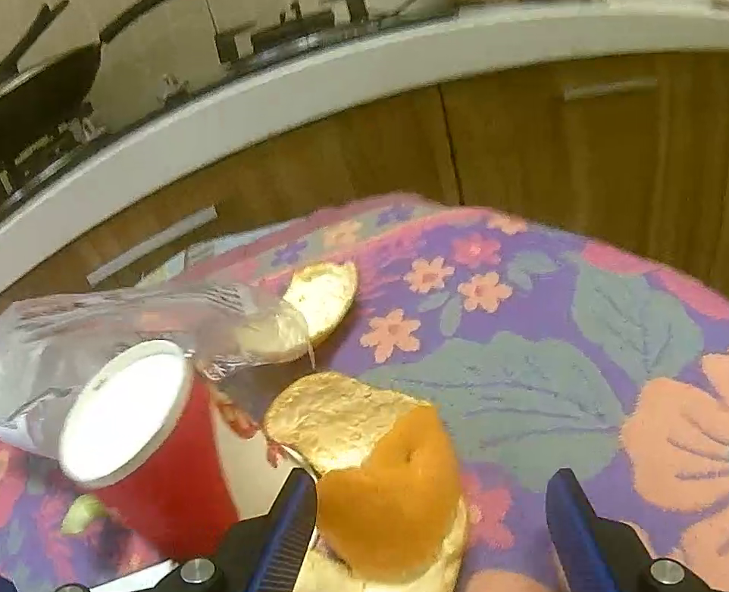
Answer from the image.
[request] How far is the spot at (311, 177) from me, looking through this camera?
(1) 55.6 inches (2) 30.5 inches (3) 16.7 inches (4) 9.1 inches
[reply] 3
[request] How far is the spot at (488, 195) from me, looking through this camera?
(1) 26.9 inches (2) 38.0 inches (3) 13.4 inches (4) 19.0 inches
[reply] 4
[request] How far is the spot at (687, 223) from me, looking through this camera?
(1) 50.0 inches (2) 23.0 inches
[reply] 2
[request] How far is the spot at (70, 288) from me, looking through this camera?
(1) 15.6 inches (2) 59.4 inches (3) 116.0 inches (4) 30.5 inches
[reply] 1
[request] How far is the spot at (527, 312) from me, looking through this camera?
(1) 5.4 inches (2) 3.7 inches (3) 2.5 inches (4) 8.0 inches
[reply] 4
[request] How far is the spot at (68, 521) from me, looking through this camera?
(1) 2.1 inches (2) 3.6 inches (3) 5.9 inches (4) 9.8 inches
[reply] 3
